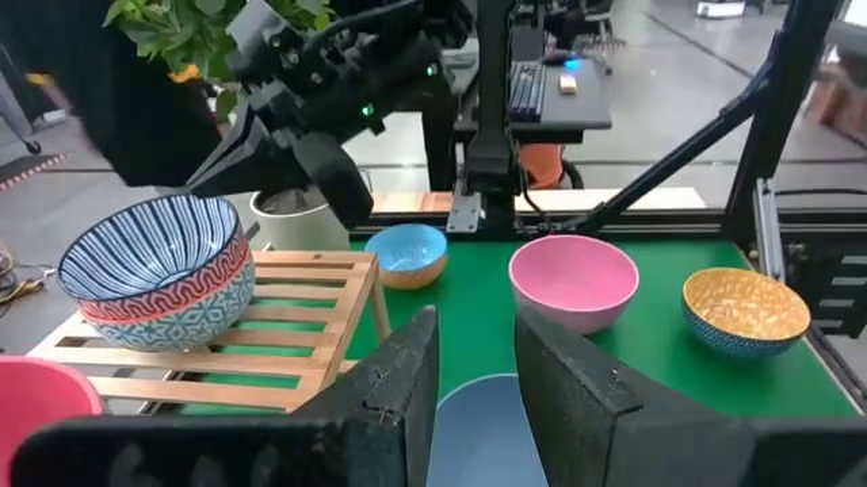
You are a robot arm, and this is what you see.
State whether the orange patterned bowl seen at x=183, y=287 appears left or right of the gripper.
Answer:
Left
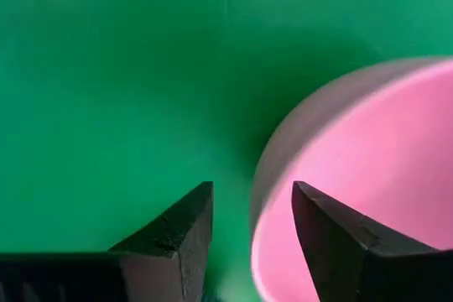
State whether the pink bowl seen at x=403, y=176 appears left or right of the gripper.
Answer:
Right
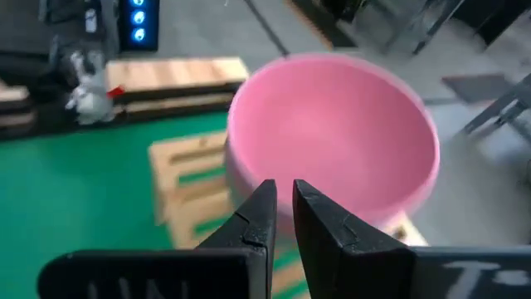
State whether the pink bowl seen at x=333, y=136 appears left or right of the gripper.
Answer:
Right
